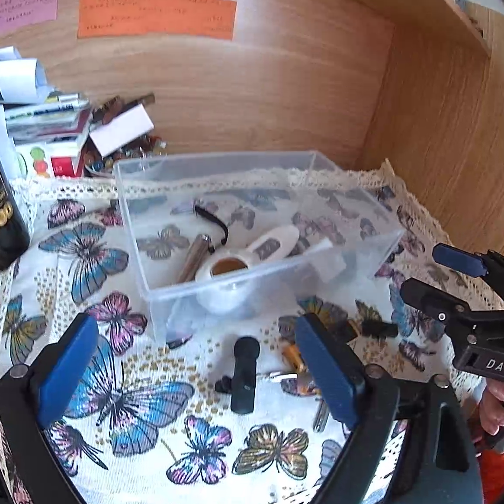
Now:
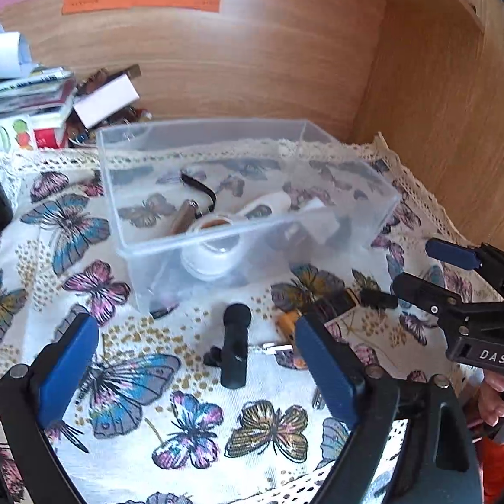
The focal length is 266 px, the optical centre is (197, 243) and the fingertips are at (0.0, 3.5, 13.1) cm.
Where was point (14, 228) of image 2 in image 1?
[32, 254]
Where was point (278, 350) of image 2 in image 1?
[284, 378]
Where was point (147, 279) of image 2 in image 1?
[164, 312]
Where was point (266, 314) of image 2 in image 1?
[273, 345]
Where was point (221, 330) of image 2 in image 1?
[232, 360]
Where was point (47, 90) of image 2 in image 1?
[64, 120]
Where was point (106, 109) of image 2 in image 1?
[122, 138]
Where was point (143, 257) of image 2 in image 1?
[161, 293]
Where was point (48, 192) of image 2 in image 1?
[65, 219]
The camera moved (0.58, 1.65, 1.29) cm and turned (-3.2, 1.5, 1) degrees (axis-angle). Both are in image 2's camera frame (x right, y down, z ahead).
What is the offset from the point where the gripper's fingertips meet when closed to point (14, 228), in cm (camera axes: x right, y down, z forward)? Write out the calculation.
Match in image 1: (32, 254)
Lens distortion: too large to triangulate
Estimated depth ≈ 21.2 cm
Right of the camera ≈ -17.5 cm
Down from the camera ≈ -1.5 cm
From the fingertips = (right, down, depth) - fingertips = (-17.5, -1.5, 21.2) - (0.0, 3.5, 13.1) = (-17.5, -5.0, 8.1) cm
Would the fingertips close on that exact spot? no
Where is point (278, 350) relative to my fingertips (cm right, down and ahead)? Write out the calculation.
Match in image 1: (284, 378)
Lens distortion: too large to triangulate
Estimated depth ≈ 17.0 cm
Right of the camera ≈ 5.7 cm
Down from the camera ≈ 7.5 cm
From the fingertips = (right, down, depth) - fingertips = (5.7, 7.5, 17.0) - (0.0, 3.5, 13.1) = (5.7, 4.0, 3.9) cm
Would the fingertips close on that exact spot? no
